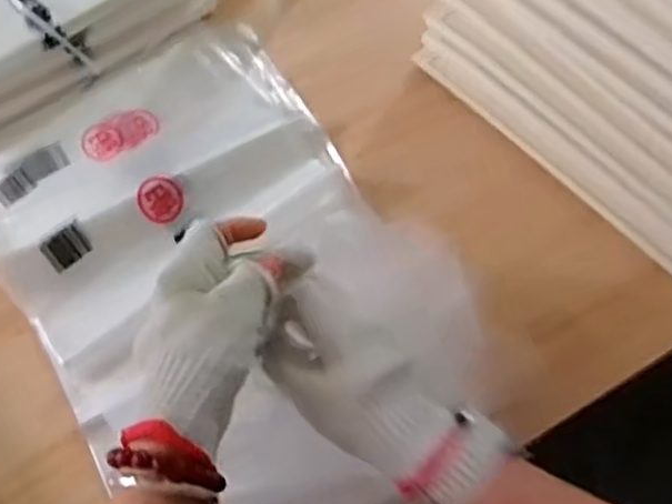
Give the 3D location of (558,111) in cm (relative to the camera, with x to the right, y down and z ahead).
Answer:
(16.7, -10.5, 61.5)

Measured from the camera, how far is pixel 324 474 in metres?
0.54

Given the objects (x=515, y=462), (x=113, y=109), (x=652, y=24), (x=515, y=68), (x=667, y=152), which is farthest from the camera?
(x=113, y=109)

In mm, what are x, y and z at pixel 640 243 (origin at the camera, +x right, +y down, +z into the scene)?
(237, -4, 634)

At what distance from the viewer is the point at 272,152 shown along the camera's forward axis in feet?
2.17

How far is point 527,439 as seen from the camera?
56.0 cm

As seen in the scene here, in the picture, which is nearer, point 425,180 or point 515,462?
point 515,462

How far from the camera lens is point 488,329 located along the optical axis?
581 millimetres

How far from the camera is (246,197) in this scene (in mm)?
654

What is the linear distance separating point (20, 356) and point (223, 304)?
0.30 m

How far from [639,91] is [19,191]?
0.50 metres

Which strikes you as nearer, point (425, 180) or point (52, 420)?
point (52, 420)

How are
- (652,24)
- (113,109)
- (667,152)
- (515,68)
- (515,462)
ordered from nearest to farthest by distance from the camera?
(515,462), (652,24), (667,152), (515,68), (113,109)

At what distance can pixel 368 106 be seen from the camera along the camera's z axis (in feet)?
2.26

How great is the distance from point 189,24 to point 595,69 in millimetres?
368

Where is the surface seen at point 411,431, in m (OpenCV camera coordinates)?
(0.040, 0.097, 0.405)

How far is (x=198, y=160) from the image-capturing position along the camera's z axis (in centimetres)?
64.6

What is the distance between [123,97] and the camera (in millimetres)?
694

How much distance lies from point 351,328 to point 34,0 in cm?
45.0

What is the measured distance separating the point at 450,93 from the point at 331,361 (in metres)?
0.35

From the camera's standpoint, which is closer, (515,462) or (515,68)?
(515,462)

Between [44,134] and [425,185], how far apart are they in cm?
34.5

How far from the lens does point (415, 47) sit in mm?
712
